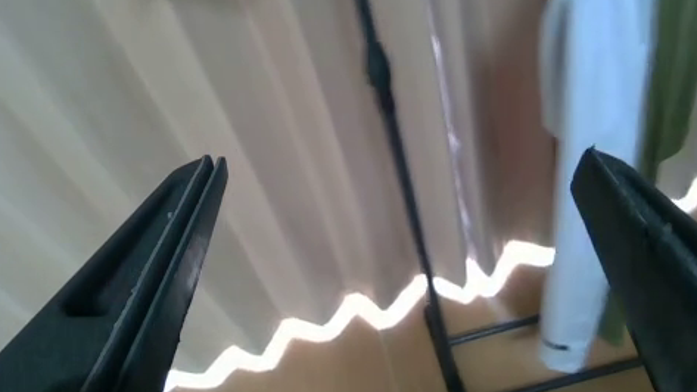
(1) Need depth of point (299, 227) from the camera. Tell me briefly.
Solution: Maybe 971 millimeters.
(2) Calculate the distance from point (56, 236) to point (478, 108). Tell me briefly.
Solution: Roughly 800 millimeters in a straight line.
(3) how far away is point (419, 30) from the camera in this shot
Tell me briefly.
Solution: I'd say 733 millimeters.
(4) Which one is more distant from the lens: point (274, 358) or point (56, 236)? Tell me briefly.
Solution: Point (274, 358) is more distant.
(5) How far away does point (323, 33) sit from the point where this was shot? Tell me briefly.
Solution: Close to 724 millimeters.
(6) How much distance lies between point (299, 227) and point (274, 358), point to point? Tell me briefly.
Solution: That's roughly 421 millimeters.
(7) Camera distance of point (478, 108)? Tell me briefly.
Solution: Estimated at 844 millimeters.
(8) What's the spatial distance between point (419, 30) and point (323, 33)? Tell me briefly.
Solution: Best guess: 148 millimeters.
